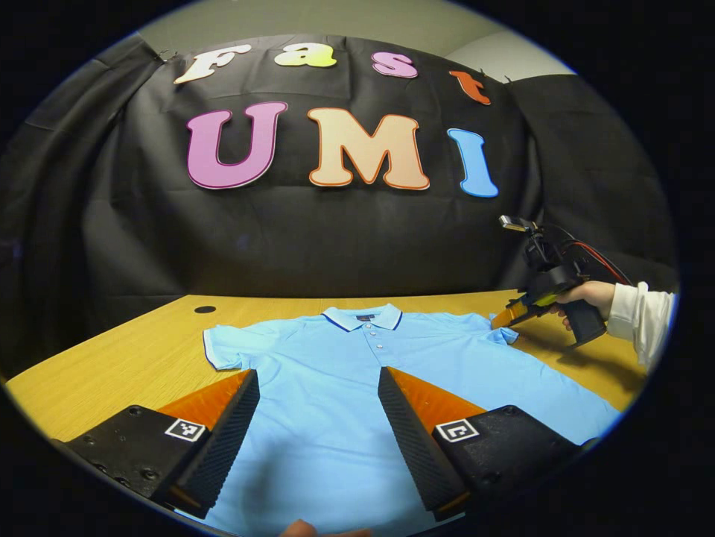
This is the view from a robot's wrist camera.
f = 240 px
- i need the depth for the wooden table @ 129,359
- I'd say 0.192 m.
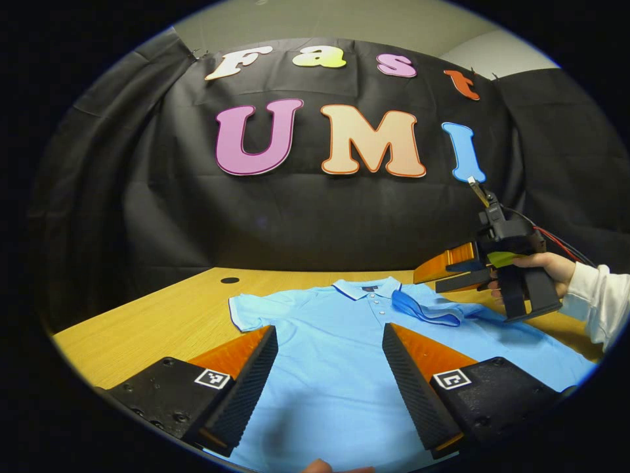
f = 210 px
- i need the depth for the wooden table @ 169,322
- I'd say 0.260 m.
